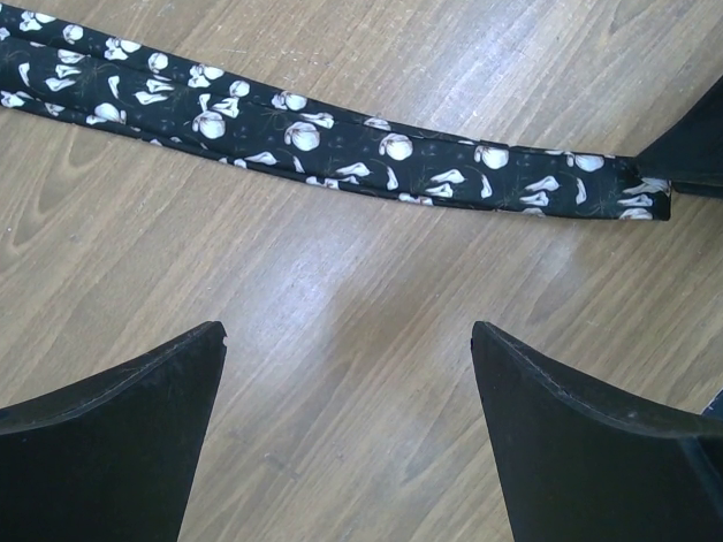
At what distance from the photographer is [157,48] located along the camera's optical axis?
27.8 cm

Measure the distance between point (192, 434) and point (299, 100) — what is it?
8.09 inches

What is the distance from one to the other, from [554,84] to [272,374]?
24.1 cm

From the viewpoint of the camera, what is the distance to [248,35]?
274 millimetres

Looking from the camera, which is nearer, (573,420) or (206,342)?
(573,420)

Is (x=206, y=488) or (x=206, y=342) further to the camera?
(x=206, y=488)

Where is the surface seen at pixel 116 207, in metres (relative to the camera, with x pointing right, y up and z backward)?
(-0.153, 0.040, -0.281)

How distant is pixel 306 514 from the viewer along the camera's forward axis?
0.902 ft

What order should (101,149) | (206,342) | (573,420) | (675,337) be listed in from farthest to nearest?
(101,149), (675,337), (206,342), (573,420)

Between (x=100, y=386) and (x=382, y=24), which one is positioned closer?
(x=100, y=386)

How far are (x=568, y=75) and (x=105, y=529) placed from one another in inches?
11.62

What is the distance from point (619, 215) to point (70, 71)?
33.1 cm

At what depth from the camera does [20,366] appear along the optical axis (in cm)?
28.6

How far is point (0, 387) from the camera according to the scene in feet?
0.942

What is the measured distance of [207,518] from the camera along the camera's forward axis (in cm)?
27.9

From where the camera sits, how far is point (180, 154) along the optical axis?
278mm

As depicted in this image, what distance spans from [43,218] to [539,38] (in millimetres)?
324

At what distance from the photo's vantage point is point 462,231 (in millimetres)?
267

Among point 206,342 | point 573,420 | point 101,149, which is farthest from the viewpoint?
point 101,149

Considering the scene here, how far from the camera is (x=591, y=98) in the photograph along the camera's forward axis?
0.857 ft

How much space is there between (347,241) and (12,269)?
21.6cm

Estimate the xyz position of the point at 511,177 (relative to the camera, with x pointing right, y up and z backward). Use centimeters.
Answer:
(8.6, 5.3, -25.7)

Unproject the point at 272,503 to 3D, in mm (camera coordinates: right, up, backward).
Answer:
(-55, -144, -276)
